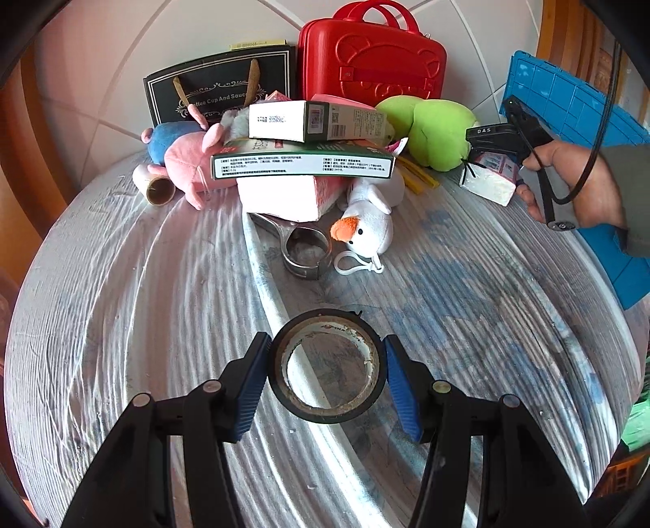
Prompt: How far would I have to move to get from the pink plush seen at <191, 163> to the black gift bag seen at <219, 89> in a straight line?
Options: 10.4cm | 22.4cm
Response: 22.4cm

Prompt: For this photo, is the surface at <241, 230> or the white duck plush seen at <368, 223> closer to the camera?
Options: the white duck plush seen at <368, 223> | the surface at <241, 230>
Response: the white duck plush seen at <368, 223>

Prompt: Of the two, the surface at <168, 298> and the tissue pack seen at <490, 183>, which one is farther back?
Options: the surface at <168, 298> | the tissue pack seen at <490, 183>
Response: the tissue pack seen at <490, 183>

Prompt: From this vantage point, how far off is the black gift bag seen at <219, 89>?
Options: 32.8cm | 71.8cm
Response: 32.8cm

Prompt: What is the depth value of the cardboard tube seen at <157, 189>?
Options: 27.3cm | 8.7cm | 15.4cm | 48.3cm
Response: 27.3cm

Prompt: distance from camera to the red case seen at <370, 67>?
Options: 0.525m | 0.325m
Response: 0.325m

